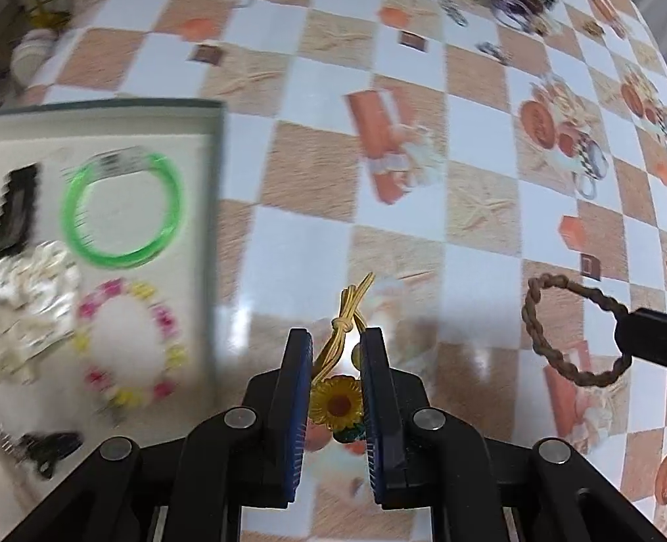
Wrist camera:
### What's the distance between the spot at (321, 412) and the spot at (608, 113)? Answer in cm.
43.2

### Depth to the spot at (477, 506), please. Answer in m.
0.058

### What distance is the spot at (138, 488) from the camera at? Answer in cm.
6.6

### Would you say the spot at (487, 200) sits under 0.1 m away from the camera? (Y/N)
N

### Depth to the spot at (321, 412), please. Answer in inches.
5.0

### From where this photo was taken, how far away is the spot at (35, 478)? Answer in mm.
174

